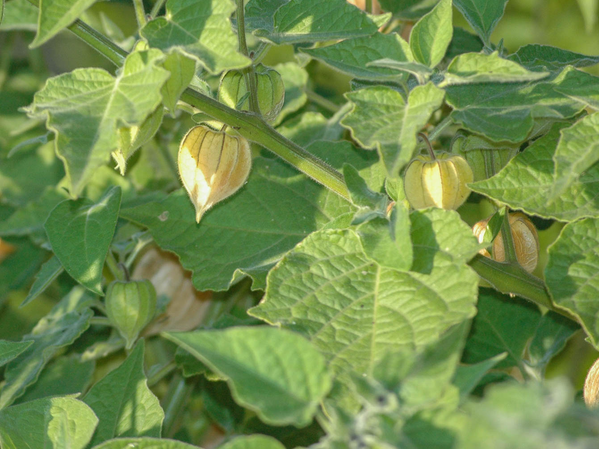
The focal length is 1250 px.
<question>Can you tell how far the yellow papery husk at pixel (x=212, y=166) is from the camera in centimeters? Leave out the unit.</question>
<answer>52.7</answer>
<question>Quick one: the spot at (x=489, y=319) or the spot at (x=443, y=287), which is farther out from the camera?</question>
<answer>spot at (x=489, y=319)</answer>
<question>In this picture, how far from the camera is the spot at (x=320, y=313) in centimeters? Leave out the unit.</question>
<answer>49.5</answer>
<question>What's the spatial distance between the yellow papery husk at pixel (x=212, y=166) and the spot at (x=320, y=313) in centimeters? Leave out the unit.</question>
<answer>7.9</answer>
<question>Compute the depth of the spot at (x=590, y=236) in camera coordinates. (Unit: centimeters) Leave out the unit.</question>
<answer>50.9</answer>
